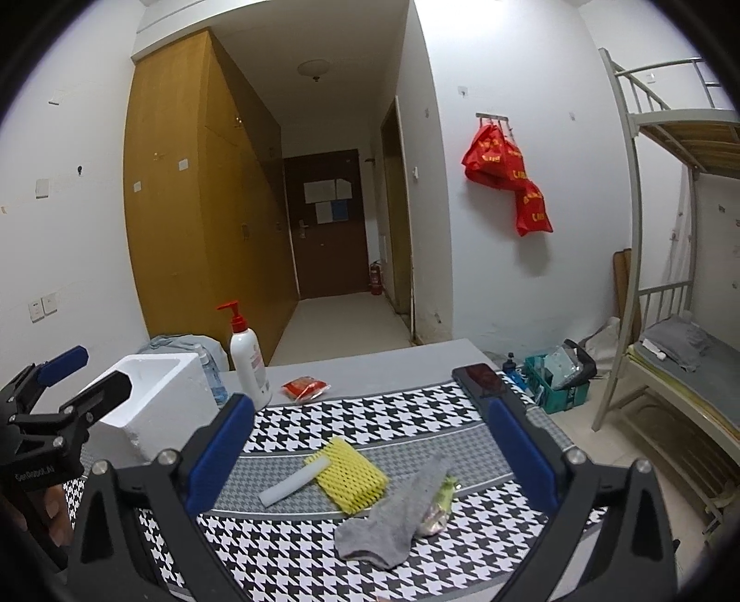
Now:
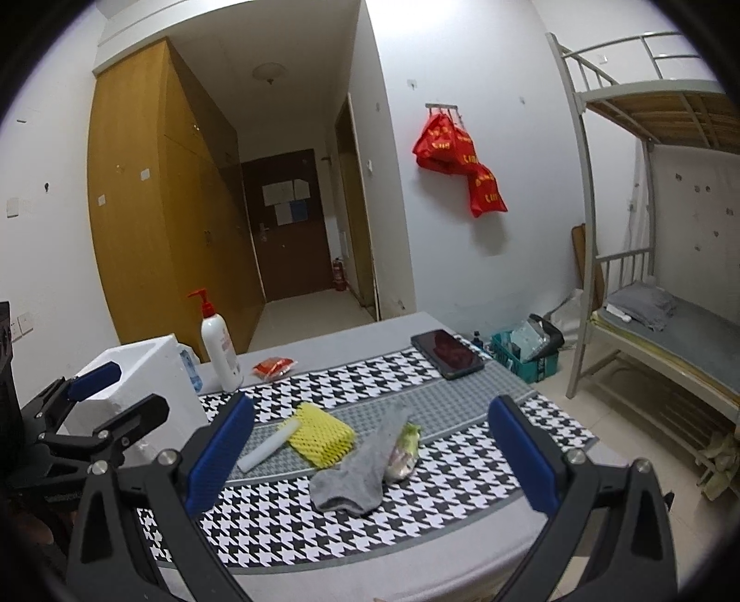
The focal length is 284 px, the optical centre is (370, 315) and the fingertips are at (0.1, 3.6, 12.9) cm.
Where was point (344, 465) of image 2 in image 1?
[373, 514]
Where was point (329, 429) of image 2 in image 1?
[361, 472]
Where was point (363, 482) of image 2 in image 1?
[391, 535]
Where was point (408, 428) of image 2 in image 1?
[445, 483]
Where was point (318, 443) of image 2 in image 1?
[348, 489]
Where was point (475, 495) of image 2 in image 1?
[501, 557]
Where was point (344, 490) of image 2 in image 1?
[372, 543]
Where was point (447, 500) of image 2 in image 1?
[474, 561]
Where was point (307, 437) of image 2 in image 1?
[337, 479]
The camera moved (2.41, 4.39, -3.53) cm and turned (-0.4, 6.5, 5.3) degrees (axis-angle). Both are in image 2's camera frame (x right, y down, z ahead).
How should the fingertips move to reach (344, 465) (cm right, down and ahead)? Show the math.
Match in image 1: (373, 514)
Lens distortion: too large to triangulate
Depth by eye ≈ 28.8 cm
Right of the camera ≈ -3.0 cm
Down from the camera ≈ 17.0 cm
Offset = (right, down, depth) − fingertips = (-3.0, 17.0, 28.8) − (0.1, 3.6, 12.9) = (-3.1, 13.4, 15.9) cm
Between the fingers? no
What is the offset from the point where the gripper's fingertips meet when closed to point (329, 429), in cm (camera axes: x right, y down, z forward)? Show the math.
Match in image 1: (361, 472)
Lens distortion: too large to triangulate
Depth by eye ≈ 32.4 cm
Right of the camera ≈ -5.0 cm
Down from the camera ≈ 13.9 cm
Offset = (right, down, depth) − fingertips = (-5.0, 13.9, 32.4) − (0.1, 3.6, 12.9) = (-5.1, 10.3, 19.5) cm
Between the fingers? no
